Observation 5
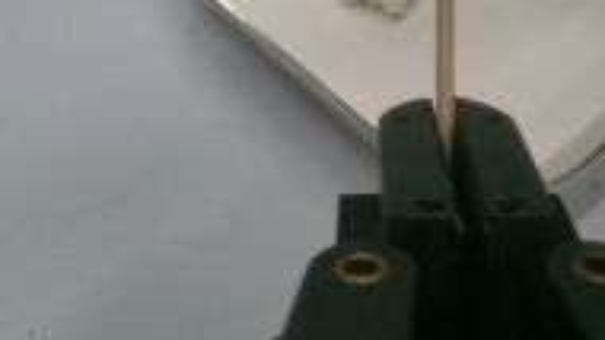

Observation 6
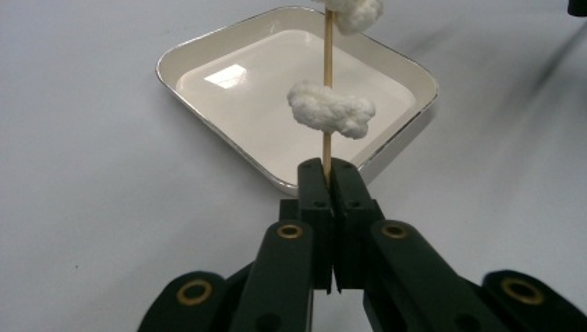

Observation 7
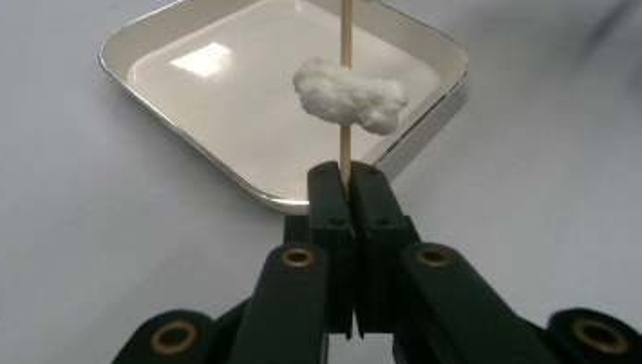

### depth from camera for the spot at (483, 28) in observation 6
31.2 cm

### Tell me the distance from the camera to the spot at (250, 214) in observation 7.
15.9 cm

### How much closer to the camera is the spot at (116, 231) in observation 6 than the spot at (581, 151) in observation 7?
6.2 cm

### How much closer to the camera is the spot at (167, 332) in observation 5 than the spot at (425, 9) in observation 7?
11.6 cm

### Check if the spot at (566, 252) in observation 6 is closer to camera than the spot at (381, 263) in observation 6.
nope

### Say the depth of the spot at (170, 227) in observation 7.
15.1 cm

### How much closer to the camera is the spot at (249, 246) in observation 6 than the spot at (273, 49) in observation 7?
8.2 cm

